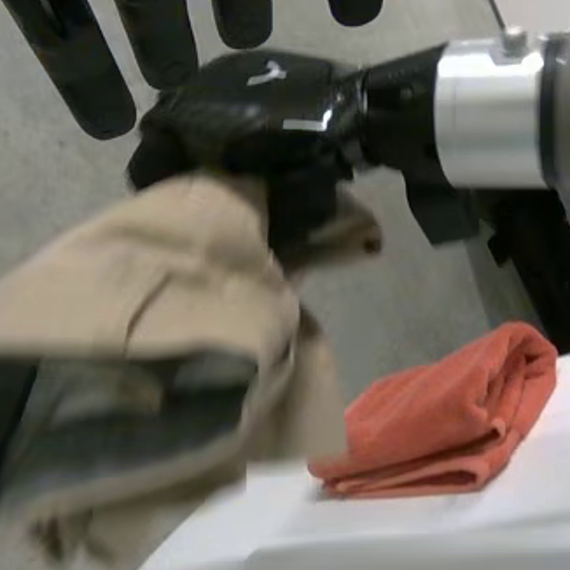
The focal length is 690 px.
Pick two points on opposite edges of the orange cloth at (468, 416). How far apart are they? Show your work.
Real size ≈ 25.3 cm
Opposite edges: (323, 482), (557, 377)
Apparent size = sqrt((557 - 323)^2 + (482 - 377)^2) = 256 px
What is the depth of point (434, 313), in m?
1.50
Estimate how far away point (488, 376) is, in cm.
60.5
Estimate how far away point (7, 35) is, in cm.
81.3
